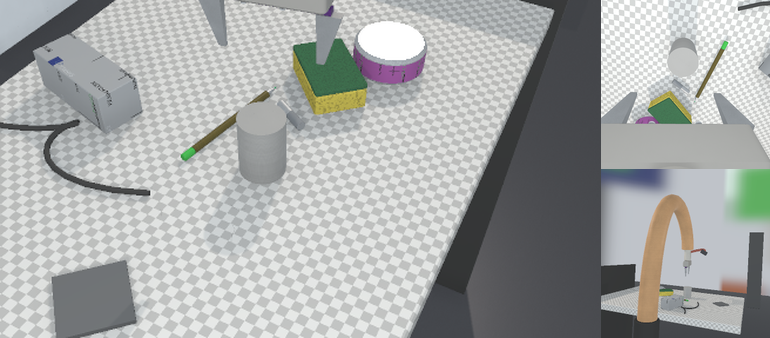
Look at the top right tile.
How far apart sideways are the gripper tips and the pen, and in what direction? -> Right 3 inches
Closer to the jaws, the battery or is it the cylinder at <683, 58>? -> The cylinder
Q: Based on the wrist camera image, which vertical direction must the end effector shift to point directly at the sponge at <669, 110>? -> Down
